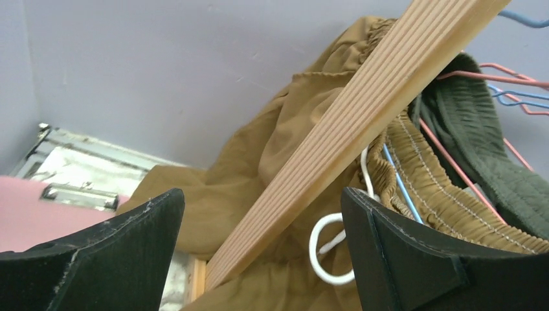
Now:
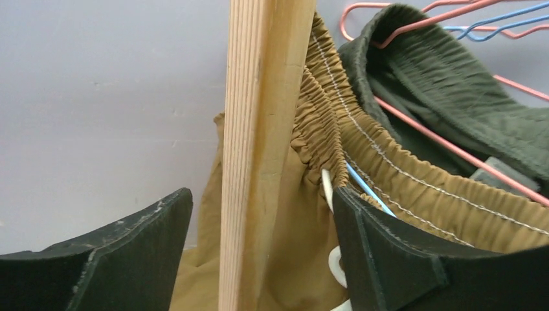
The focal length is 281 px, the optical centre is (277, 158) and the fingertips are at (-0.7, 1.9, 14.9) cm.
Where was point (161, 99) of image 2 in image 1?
[251, 40]
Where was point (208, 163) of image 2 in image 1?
[258, 108]
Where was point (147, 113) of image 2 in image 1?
[234, 46]
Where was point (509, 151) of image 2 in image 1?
[490, 183]
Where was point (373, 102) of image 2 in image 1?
[418, 115]
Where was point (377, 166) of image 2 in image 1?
[410, 157]
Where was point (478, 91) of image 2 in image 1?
[488, 138]
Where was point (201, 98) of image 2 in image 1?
[282, 54]
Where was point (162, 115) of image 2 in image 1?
[244, 53]
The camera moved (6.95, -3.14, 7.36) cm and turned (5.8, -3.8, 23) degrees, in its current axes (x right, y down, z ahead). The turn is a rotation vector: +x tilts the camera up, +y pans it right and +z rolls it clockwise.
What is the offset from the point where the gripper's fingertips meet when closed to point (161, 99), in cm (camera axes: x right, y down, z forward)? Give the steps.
Same point in image 1: (251, 40)
Lens distortion: small
Without the rotation = (251, 40) rotated by (-5.8, 3.8, -23) degrees = (233, 87)
Parallax in x = 233 - 161 = 72 px
Pixels from centre = 233 - 277 = -44 px
Depth = (focal length * move right - pixels from centre * move ahead) / parallax = (281 * 6.95 - (-44) * 7.36) / 72 = (1952.95 - (-323.84)) / 72 = 2276.79 / 72 = 31.6 cm
Right of the camera = (x - centre x) * depth / focal length = (161 - 277) * 31.6 / 281 = -13.0 cm
Down from the camera = (y - centre y) * depth / focal length = (99 - 158) * 31.6 / 281 = -6.6 cm
From the fingertips = (right, down, depth) - fingertips = (-13.0, -6.6, 31.6) - (-0.7, 1.9, 14.9) = (-12.3, -8.5, 16.7) cm
If I closed now, would that point be between the fingertips? no
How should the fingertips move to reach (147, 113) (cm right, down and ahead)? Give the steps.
Same point in image 1: (234, 46)
Lens distortion: small
Without the rotation = (234, 46) rotated by (-5.8, 3.8, -23) degrees = (220, 99)
Parallax in x = 220 - 147 = 73 px
Pixels from centre = 220 - 277 = -57 px
Depth = (focal length * move right - pixels from centre * move ahead) / parallax = (281 * 6.95 - (-57) * 7.36) / 73 = (1952.95 - (-419.52)) / 73 = 2372.47 / 73 = 32.5 cm
Right of the camera = (x - centre x) * depth / focal length = (147 - 277) * 32.5 / 281 = -15.0 cm
Down from the camera = (y - centre y) * depth / focal length = (113 - 158) * 32.5 / 281 = -5.2 cm
From the fingertips = (right, down, depth) - fingertips = (-15.0, -5.2, 32.5) - (-0.7, 1.9, 14.9) = (-14.3, -7.1, 17.6) cm
If I closed now, would that point be between the fingertips? no
